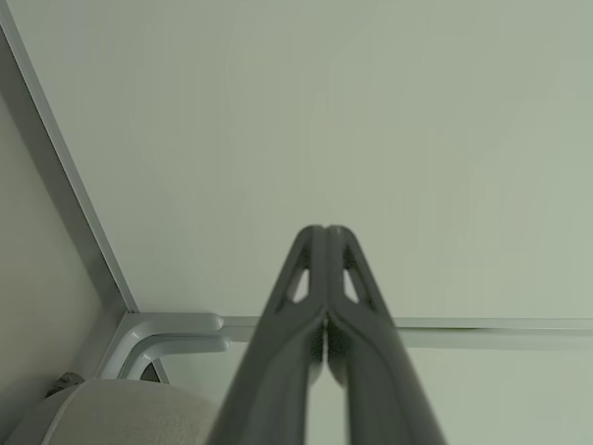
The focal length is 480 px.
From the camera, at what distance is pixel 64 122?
697mm

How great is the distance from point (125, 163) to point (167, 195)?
0.255 feet

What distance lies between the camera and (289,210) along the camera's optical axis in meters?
0.754

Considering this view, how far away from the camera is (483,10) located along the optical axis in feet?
1.848

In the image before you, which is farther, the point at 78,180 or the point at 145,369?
the point at 145,369

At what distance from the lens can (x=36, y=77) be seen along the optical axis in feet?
2.175

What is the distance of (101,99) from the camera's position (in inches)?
26.56

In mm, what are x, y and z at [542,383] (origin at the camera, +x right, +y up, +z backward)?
(486, -317, -901)

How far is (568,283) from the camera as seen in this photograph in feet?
2.513

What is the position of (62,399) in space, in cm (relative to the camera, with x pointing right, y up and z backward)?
(-36.3, -27.4, -72.9)

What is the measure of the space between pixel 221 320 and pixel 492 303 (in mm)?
494

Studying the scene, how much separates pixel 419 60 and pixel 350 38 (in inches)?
3.58

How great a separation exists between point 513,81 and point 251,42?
33.6cm

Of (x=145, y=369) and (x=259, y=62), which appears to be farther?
(x=145, y=369)

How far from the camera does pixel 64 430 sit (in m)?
0.659

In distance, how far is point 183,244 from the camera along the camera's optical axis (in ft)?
2.648

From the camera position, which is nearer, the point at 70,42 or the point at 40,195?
the point at 70,42

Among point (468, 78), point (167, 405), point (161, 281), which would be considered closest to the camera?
point (468, 78)

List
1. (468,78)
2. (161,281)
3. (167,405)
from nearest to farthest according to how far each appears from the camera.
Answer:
(468,78), (167,405), (161,281)

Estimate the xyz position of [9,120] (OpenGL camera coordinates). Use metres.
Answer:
(-0.442, 0.158, -0.748)

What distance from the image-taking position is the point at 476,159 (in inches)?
26.42

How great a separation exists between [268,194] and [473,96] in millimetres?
322

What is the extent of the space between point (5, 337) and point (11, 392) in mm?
85
